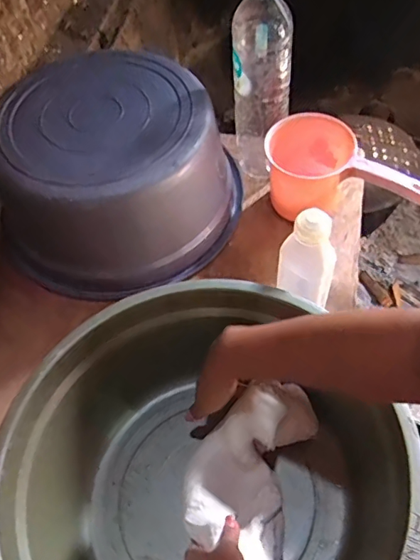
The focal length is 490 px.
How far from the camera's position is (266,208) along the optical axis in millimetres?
876

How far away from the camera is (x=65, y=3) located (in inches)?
57.21

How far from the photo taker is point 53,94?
2.568 feet

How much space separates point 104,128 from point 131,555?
0.577m

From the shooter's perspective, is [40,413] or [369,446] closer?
[40,413]

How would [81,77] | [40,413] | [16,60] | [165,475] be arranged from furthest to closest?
1. [16,60]
2. [81,77]
3. [165,475]
4. [40,413]

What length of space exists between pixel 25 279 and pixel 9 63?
2.155 feet

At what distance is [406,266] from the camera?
6.387 ft

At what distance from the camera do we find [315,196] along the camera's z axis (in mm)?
792

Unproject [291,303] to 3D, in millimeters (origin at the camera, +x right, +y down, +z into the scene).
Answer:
(92, 28, 555)

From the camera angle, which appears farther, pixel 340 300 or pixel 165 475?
pixel 340 300

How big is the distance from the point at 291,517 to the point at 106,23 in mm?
1369

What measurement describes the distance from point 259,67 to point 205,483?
22.83 inches

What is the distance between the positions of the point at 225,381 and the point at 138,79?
506 mm

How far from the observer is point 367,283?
6.207 ft

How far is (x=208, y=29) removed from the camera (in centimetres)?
197.2

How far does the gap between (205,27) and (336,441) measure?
1.776 meters

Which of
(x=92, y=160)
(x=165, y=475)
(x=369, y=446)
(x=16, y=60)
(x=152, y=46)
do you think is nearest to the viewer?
(x=369, y=446)

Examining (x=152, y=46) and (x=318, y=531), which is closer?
(x=318, y=531)

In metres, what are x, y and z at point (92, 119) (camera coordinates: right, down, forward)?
(-0.169, -0.229, 0.757)

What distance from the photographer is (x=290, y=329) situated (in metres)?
0.433

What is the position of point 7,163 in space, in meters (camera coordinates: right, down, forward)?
(-0.276, -0.156, 0.715)

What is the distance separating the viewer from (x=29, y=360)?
75.4cm
